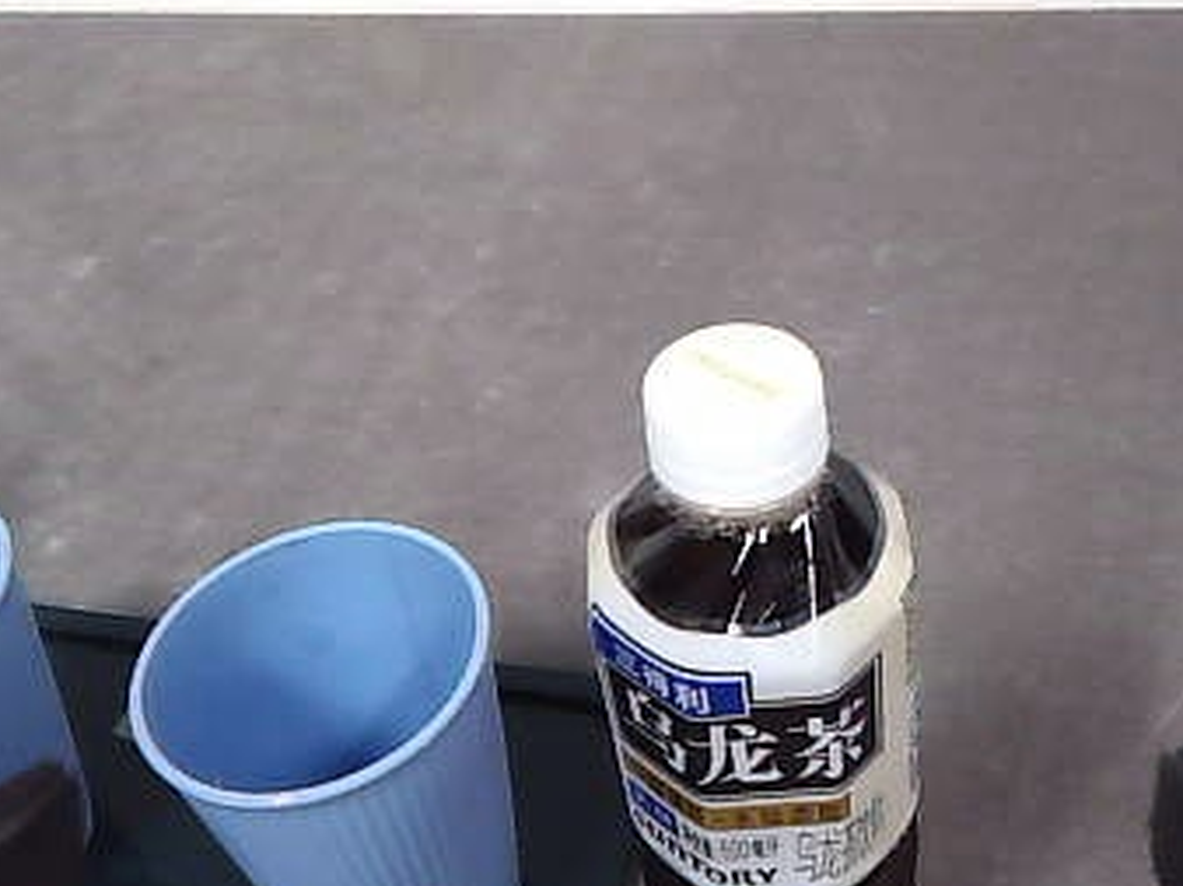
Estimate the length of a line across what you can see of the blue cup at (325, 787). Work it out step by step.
Real span ~ 7.6 cm
Edges: (235, 864), (489, 650)
Apparent span = sqrt((489 - 235)**2 + (864 - 650)**2) = 332 px
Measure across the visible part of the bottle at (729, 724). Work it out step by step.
Real span ~ 5.6 cm
Edges: (615, 728), (915, 718)
Apparent span = sqrt((915 - 615)**2 + (728 - 718)**2) = 300 px
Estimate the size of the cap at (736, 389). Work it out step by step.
Real span ~ 3.3 cm
Edges: (736, 323), (736, 509)
Apparent span = 509 - 323 = 186 px
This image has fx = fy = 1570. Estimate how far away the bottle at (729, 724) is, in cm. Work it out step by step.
Depth = focal length * real span / apparent span = 1570 * 5.6 / 300 = 29.3 cm
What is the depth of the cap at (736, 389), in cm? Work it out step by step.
Depth = focal length * real span / apparent span = 1570 * 3.3 / 186 = 27.9 cm
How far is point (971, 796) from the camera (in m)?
0.44
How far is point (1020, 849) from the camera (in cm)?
42.6
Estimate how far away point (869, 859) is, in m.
0.31
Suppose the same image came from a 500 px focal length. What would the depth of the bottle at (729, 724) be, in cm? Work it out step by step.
Depth = focal length * real span / apparent span = 500 * 5.6 / 300 = 9.3 cm
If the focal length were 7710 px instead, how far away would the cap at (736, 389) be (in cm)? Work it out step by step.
Depth = focal length * real span / apparent span = 7710 * 3.3 / 186 = 136.8 cm
